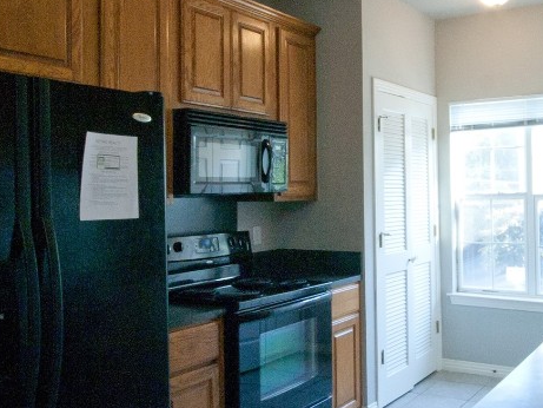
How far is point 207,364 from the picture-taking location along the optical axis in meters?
2.70

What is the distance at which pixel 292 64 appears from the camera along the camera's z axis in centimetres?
363

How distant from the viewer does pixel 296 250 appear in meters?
3.88

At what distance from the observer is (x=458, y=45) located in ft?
14.4

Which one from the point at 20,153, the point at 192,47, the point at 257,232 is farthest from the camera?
the point at 257,232

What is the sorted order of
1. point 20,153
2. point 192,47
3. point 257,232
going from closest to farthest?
point 20,153
point 192,47
point 257,232

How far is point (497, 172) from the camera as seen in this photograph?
14.3 feet

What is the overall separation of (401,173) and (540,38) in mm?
1358

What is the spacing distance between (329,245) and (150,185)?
1.69 metres

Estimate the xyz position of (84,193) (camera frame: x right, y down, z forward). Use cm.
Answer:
(-56, -4, 208)

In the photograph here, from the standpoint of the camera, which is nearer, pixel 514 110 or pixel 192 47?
pixel 192 47

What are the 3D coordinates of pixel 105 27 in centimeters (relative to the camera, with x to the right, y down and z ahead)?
(-63, -70, 260)

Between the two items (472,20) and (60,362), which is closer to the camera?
(60,362)

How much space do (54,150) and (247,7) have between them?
160cm

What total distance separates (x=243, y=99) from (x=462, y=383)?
2479 mm

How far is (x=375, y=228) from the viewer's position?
3733 mm

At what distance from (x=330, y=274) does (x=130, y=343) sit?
5.57ft

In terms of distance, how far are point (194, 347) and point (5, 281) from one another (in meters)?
0.92

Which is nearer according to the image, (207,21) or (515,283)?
(207,21)

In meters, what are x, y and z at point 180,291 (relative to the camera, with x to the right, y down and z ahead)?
(-0.40, 0.40, 3.08)

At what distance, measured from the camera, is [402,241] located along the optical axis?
401 centimetres

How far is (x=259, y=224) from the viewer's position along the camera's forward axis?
3822 millimetres

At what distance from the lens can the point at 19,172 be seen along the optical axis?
1.92 metres
